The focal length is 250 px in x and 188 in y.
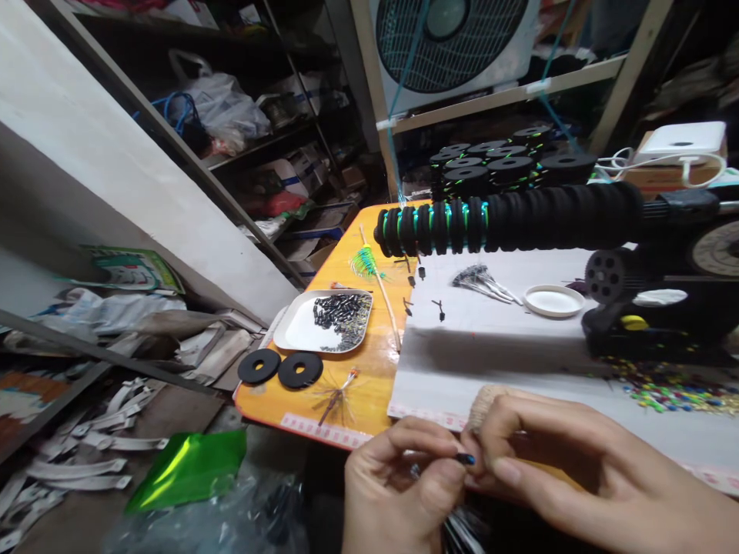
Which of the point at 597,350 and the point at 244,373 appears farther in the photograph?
the point at 244,373

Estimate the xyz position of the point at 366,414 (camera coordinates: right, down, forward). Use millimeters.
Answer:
(-3, 186, 253)

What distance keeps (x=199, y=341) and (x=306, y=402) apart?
0.736 metres

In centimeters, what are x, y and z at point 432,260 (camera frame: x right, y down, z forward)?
(10.1, -3.5, 40.9)

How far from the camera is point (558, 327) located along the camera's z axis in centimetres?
28.1

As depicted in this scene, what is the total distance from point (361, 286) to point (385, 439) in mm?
281

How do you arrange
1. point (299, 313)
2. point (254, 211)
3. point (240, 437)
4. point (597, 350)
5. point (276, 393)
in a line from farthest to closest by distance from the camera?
1. point (254, 211)
2. point (240, 437)
3. point (299, 313)
4. point (276, 393)
5. point (597, 350)

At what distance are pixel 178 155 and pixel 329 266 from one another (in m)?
0.677

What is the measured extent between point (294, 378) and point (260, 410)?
0.058 m

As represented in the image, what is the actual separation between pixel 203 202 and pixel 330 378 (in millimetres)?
793

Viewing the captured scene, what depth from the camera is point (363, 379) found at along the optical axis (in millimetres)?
284

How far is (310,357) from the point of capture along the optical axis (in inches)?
12.27

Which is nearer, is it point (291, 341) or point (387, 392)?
point (387, 392)

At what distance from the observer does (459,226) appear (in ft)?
0.760

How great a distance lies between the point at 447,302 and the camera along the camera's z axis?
1.101 feet

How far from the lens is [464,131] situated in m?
0.832

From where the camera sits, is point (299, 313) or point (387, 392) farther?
point (299, 313)

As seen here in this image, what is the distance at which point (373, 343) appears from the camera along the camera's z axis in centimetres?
31.9

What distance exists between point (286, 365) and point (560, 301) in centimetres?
34.6

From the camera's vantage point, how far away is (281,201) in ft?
3.797

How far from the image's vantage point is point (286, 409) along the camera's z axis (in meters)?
0.274

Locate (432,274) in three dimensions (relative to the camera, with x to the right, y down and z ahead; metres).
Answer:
(0.096, -0.005, 0.387)

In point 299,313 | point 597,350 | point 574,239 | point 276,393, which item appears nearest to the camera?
point 574,239
